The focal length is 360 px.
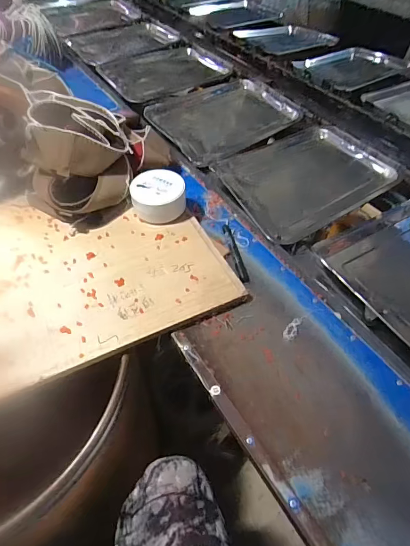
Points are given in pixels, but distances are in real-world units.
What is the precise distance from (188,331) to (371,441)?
0.954ft

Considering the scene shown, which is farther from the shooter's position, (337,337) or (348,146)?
(348,146)

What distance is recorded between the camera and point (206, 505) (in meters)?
0.493

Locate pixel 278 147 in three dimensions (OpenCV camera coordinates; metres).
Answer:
(0.182, -0.310, 0.892)

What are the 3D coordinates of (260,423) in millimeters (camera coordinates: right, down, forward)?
(74, 200, 482)

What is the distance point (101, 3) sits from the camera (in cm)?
159.6

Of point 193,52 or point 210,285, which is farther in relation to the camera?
point 193,52

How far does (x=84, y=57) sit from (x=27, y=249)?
93.5cm

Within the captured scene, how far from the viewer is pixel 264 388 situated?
0.519 meters

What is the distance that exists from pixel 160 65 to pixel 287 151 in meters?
0.650

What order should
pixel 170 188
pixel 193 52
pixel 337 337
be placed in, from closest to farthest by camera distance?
pixel 337 337 < pixel 170 188 < pixel 193 52

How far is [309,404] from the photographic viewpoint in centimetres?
49.9

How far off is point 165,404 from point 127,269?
50.4 cm

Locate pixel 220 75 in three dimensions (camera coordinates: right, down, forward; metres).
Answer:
(0.049, -0.610, 1.114)

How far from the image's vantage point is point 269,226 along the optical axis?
2.399ft

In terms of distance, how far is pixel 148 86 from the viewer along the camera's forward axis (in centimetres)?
116.8

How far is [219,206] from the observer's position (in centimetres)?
77.6

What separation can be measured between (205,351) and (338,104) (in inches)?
33.36

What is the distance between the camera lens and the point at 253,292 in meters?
0.627

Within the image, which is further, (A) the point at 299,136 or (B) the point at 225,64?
(B) the point at 225,64

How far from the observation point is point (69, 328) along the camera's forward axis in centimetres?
54.9

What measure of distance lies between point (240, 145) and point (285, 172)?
5.62 inches

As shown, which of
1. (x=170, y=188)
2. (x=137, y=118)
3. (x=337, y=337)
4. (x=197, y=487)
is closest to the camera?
(x=197, y=487)
